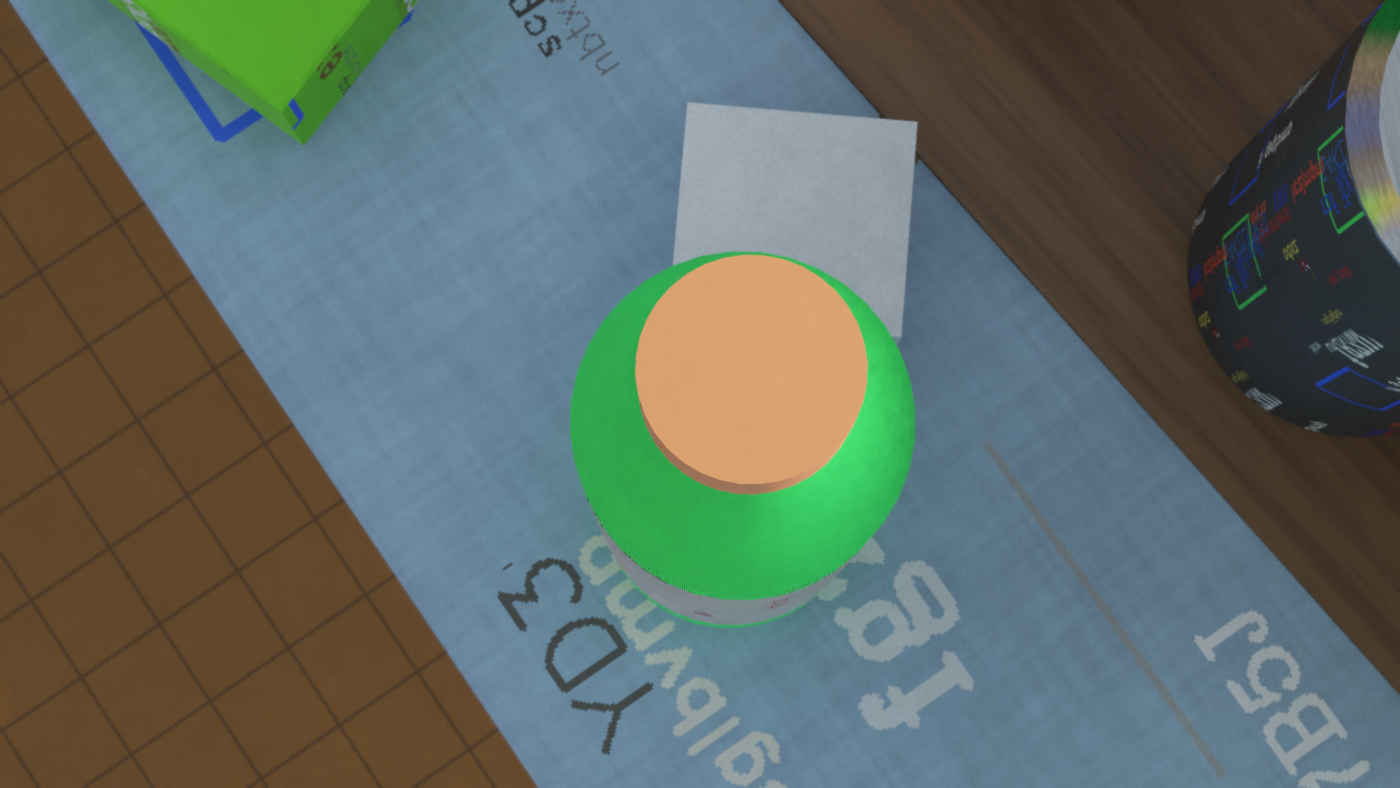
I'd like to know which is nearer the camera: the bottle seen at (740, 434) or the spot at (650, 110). The bottle seen at (740, 434).
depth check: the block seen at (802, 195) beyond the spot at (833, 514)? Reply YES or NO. YES.
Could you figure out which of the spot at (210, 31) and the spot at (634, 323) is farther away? The spot at (210, 31).
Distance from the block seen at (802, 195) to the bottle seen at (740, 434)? 6.2 inches.
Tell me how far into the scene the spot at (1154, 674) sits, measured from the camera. 18.2 inches.
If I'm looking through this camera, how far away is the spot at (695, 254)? 17.6 inches.
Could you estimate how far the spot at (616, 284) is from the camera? 18.6 inches.
